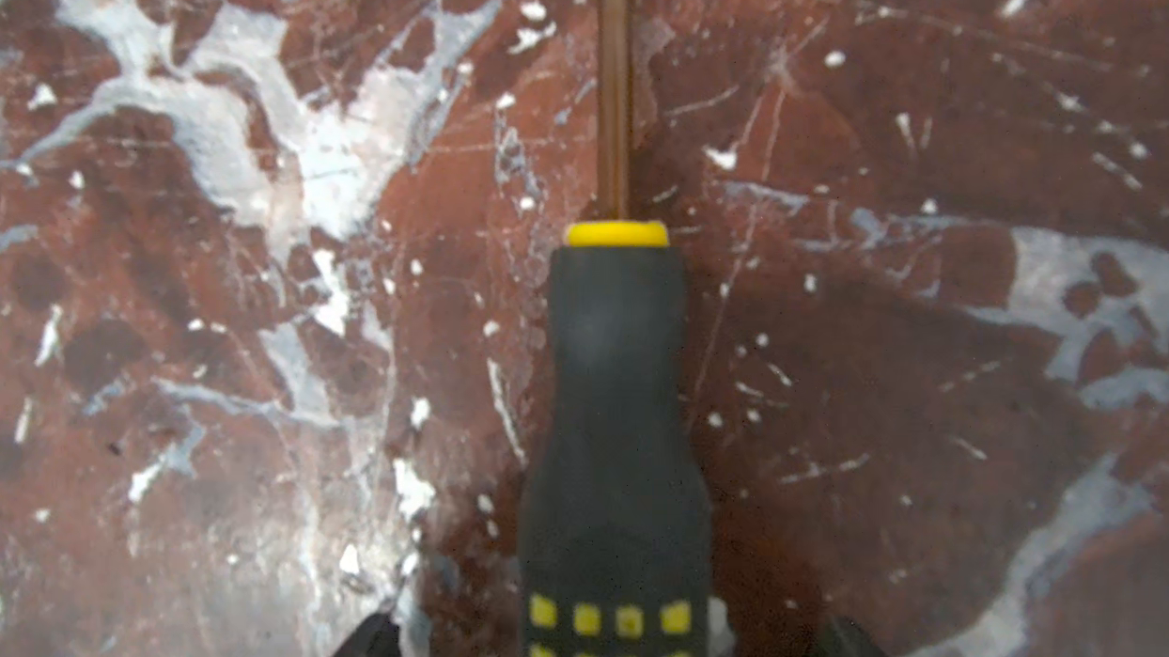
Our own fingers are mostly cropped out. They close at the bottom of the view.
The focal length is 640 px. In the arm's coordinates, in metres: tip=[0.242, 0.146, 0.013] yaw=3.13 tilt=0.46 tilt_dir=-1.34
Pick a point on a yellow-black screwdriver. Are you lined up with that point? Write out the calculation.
Yellow-black screwdriver: at (613, 494)
Going straight down, the gripper lands at: (591, 646)
Offset right in the picture ≈ 0.005 m
Offset up in the picture ≈ 0.026 m
Picture right, in the arm's axes = (cos(yaw), sin(yaw)) = (cos(3.13), sin(3.13)) = (-1.000, 0.012)
Picture up, in the arm's axes = (-sin(yaw), cos(yaw)) = (-0.012, -1.000)
Move = offset right × picture right + offset up × picture up = 0.005 × (-1.000, 0.012) + 0.026 × (-0.012, -1.000) = (-0.005, -0.026) m
New position = tip + move = (0.242, 0.146) + (-0.005, -0.026) = (0.237, 0.120) m
Length of the move = √((-0.005)² + (-0.026)²) = 0.026 m
Lined up (within 0.02 m)? 0.026 ≥ 0.02, so no
